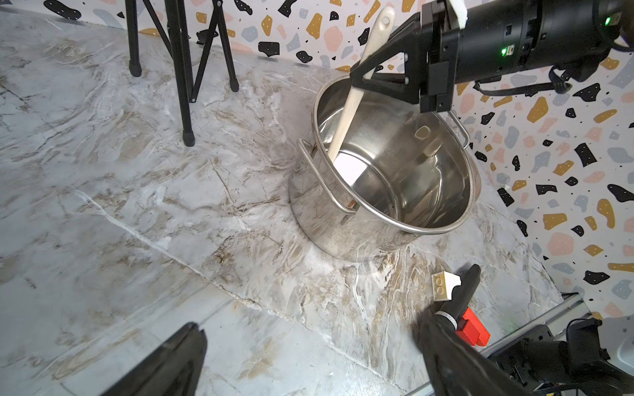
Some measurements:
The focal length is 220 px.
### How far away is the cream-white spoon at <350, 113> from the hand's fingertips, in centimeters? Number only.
25.7

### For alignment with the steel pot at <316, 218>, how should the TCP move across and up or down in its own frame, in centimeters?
right: 0.4, down: 7.9

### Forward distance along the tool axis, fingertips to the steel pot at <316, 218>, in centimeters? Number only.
22.9

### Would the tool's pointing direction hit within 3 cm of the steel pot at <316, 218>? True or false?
False.

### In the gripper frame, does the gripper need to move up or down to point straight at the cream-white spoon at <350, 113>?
up

